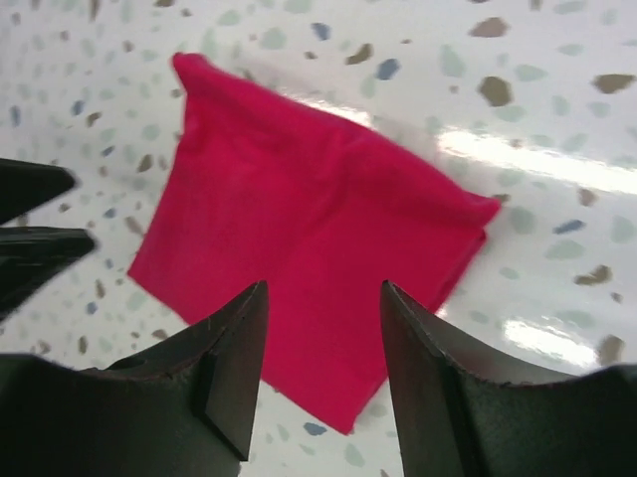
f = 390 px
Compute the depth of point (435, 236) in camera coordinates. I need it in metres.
around 0.243 m
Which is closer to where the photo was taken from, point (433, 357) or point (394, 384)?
point (433, 357)
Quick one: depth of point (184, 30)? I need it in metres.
around 0.313 m
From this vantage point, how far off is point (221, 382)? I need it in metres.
around 0.083 m
